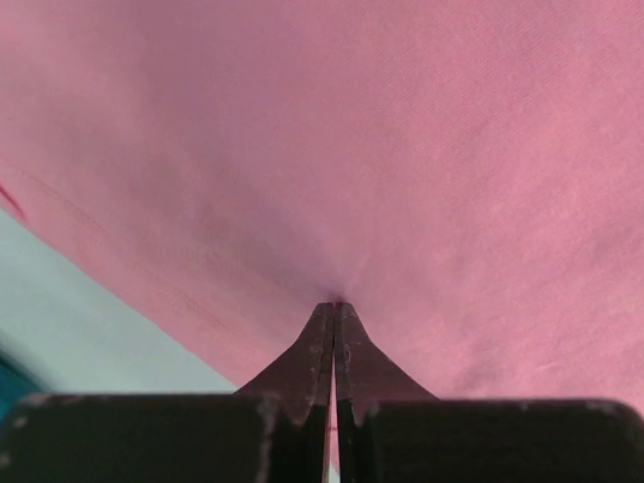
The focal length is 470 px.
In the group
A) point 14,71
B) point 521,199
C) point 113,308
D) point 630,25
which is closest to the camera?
point 630,25

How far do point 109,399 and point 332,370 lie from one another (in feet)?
0.207

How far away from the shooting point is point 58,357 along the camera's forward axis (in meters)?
0.234

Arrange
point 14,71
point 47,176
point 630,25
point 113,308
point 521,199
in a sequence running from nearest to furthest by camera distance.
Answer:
point 630,25, point 521,199, point 14,71, point 47,176, point 113,308

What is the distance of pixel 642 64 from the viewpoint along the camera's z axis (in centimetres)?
9.0

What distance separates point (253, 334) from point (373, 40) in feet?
0.373

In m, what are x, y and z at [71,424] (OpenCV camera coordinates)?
(-0.018, 0.013, 0.033)

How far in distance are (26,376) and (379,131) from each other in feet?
0.805

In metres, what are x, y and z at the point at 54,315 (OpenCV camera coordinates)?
(-0.120, 0.033, 0.211)

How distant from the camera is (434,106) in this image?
0.108 m

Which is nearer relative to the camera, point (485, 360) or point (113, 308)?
point (485, 360)

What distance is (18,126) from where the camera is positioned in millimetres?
150

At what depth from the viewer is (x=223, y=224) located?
14.8 cm

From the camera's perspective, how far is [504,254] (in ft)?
0.407

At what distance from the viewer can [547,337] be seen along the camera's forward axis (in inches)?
5.33

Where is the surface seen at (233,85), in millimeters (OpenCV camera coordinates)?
(-22, -39, 120)

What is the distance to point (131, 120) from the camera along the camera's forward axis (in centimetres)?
13.6

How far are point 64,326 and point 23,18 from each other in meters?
0.137

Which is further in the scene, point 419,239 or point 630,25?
point 419,239

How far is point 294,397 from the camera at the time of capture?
7.6 cm

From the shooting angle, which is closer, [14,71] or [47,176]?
[14,71]

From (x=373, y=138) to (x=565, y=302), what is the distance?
70 mm
